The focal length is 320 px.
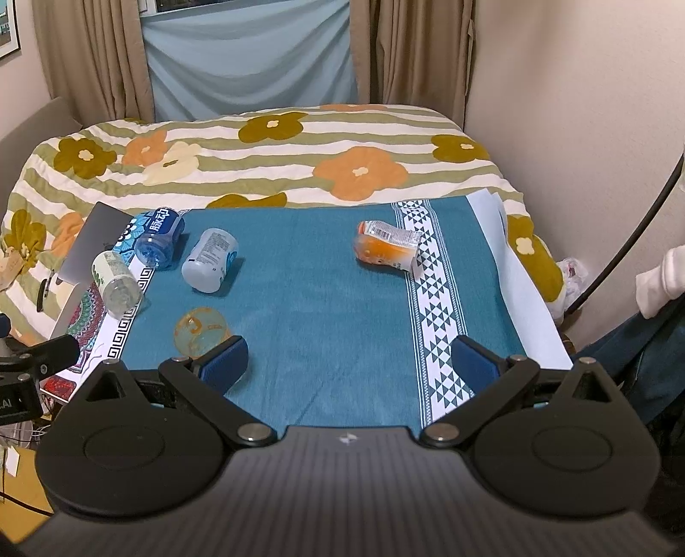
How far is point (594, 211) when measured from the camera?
672mm

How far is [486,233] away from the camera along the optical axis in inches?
19.08

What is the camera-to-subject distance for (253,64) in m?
1.337

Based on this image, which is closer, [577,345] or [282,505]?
[282,505]

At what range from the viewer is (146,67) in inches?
46.16

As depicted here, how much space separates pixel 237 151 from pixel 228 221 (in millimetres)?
636

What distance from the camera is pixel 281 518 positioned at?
3.6 centimetres

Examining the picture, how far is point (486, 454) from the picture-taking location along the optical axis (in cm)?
4.8

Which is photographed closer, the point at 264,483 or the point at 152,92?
the point at 264,483

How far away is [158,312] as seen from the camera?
395mm

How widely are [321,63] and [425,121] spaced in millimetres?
637

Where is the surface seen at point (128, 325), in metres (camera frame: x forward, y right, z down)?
(0.378, -0.316, 0.085)

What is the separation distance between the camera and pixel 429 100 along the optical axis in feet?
4.670

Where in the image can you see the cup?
(200, 331)

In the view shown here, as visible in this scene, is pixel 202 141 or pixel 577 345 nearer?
pixel 577 345

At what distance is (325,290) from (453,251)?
0.204 meters

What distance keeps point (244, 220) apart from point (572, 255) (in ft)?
2.932

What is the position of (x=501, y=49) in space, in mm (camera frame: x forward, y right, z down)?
(922, 601, -846)
